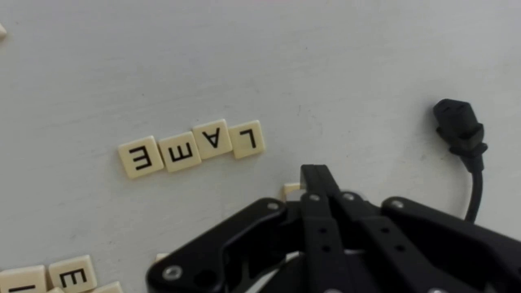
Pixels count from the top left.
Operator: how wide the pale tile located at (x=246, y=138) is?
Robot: 1.9 centimetres
